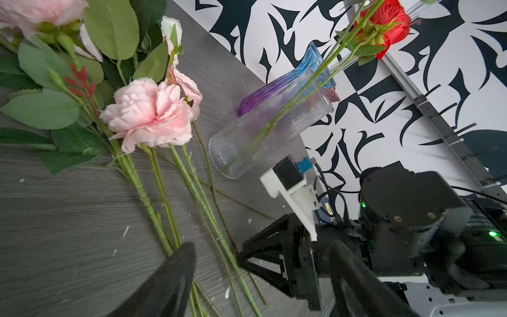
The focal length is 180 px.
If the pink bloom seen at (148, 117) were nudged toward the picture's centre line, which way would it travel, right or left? Right.
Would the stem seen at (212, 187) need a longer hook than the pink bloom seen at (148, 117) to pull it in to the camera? Yes.
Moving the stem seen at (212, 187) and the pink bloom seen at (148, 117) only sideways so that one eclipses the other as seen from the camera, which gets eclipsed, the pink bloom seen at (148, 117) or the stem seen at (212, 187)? The stem.
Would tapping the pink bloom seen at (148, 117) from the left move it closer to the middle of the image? Yes.
